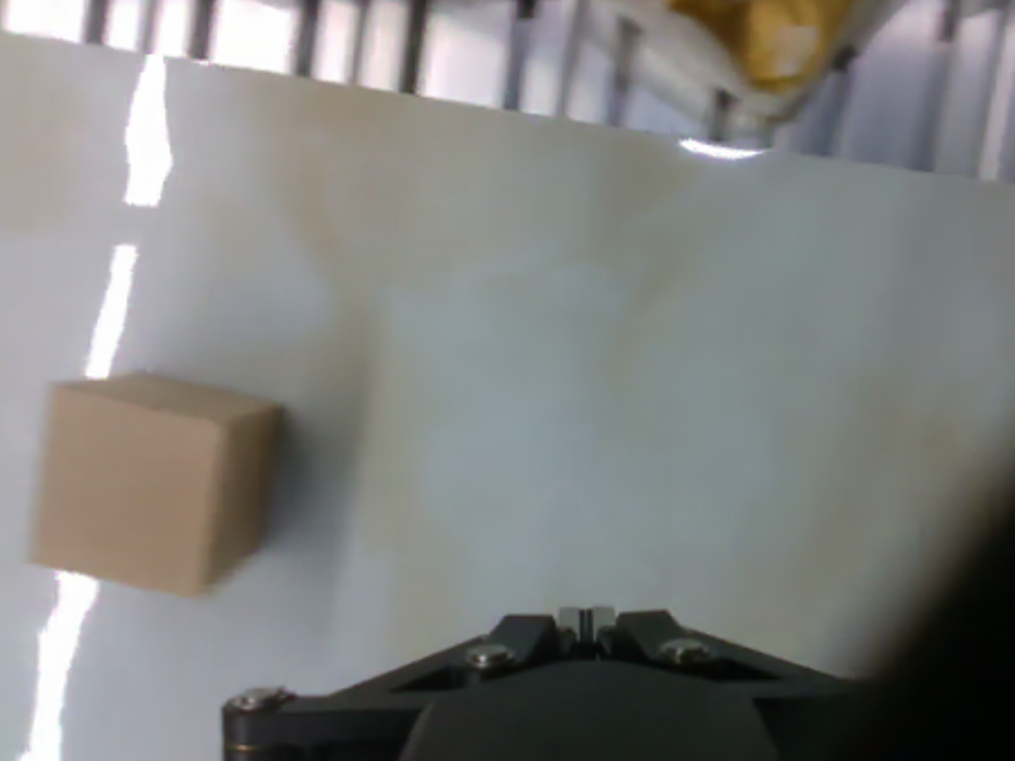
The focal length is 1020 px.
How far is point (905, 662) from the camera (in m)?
0.40
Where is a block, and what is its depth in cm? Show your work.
Position in the image: (157, 442)
Opposite edges: (44, 467), (268, 499)
Apparent span = √((268 − 44)² + (499 − 467)²) = 226 px
True span ≈ 7.5 cm
Depth = focal length × true span / apparent span = 1020 × 7.5 / 226 = 33.8 cm
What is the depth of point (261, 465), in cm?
37.7
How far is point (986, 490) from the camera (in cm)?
39.5
